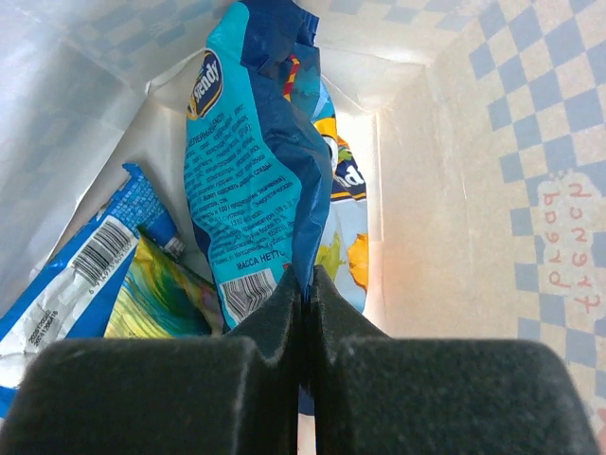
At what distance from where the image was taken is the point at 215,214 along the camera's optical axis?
0.541 feet

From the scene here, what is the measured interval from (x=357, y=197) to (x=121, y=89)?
5.92 inches

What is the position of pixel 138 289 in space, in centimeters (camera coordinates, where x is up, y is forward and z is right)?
(-2.9, 18.6, -8.6)

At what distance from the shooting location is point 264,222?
14.4 centimetres

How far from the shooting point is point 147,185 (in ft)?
0.65

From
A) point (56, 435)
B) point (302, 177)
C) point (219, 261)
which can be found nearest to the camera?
point (56, 435)

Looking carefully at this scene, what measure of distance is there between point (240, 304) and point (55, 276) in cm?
8.5

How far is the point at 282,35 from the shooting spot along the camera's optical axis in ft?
0.51

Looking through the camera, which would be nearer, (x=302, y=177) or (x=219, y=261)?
(x=302, y=177)

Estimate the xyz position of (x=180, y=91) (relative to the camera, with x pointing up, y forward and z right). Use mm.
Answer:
(86, 225, -78)

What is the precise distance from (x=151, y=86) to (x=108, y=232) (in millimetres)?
98

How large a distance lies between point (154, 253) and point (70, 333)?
0.170ft

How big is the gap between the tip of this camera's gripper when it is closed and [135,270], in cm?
9.4

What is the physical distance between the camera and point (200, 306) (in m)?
0.20

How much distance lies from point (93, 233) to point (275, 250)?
98 mm

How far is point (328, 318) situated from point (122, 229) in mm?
140

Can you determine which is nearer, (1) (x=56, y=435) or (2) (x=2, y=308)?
(1) (x=56, y=435)

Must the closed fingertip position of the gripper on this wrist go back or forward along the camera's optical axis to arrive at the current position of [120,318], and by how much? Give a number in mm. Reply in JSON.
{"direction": "forward", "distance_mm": 30}

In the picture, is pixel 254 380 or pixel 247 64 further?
pixel 247 64

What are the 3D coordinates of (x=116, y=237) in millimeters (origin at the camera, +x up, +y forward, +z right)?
(-2, 184, -96)

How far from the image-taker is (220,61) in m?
0.15

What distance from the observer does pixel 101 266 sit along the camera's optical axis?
0.579ft

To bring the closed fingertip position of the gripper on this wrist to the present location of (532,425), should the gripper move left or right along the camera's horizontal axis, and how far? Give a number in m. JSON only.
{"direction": "right", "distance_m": 0.019}

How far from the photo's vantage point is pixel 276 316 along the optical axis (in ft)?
0.30

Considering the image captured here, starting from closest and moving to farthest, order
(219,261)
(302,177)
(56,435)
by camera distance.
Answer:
(56,435) < (302,177) < (219,261)

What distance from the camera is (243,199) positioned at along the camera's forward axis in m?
0.15

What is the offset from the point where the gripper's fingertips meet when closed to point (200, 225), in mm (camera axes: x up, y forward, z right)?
(19, 25, -50)
